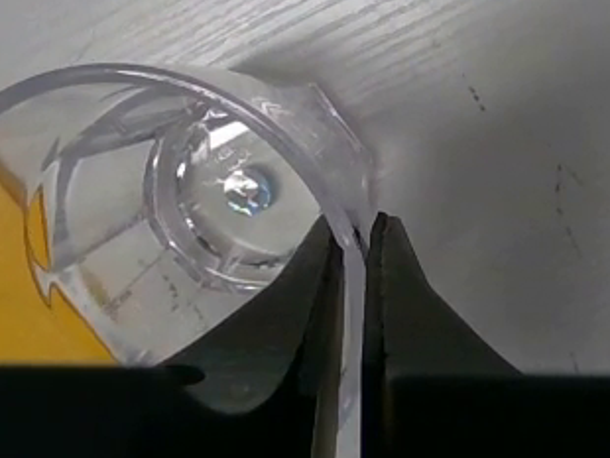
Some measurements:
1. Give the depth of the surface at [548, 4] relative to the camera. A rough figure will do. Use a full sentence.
The surface at [548, 4] appears at a camera distance of 0.19 metres.
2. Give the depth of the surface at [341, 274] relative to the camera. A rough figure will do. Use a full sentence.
The surface at [341, 274] appears at a camera distance of 0.11 metres.
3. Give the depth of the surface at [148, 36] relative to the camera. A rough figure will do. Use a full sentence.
The surface at [148, 36] appears at a camera distance of 0.22 metres.
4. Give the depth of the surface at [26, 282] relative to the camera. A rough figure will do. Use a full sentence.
The surface at [26, 282] appears at a camera distance of 0.21 metres.
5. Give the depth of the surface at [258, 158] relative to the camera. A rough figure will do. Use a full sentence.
The surface at [258, 158] appears at a camera distance of 0.21 metres.
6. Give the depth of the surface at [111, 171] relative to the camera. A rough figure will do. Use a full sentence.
The surface at [111, 171] appears at a camera distance of 0.21 metres.
